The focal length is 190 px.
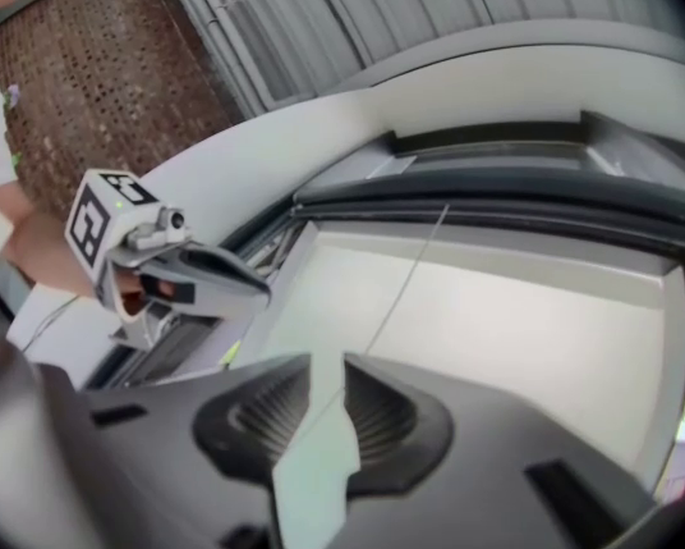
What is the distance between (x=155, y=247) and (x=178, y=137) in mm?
1695

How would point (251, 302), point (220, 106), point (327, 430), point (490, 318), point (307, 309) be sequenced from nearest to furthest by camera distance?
point (251, 302) < point (490, 318) < point (327, 430) < point (307, 309) < point (220, 106)

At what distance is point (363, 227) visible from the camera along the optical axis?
432 millimetres

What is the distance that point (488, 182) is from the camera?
0.211 metres

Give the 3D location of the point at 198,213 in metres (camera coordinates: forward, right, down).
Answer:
(0.383, -0.352, -0.148)

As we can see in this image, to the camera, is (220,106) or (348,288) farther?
(220,106)

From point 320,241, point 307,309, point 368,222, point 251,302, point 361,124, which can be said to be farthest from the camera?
point 361,124

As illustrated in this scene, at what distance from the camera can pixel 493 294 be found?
10.32 inches

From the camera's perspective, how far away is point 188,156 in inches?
12.71

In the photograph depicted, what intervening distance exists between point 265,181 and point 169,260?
467mm

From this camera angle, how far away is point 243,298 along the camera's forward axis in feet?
0.433

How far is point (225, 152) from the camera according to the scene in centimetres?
38.6

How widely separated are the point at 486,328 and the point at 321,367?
0.988ft

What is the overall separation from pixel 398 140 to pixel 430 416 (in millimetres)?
1172

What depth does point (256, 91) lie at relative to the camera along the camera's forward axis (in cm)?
94.0

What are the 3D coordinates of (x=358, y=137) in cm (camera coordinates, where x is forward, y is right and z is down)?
(73.4, 8.2, -60.1)

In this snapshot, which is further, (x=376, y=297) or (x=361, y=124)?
(x=361, y=124)

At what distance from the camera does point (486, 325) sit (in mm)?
253

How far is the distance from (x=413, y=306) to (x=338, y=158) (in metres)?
0.633

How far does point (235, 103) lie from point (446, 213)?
1.979m

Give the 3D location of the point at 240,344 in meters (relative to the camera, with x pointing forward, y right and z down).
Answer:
(0.457, -0.266, 0.192)

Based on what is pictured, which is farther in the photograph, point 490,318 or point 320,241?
point 320,241

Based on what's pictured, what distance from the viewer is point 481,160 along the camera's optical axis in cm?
61.8
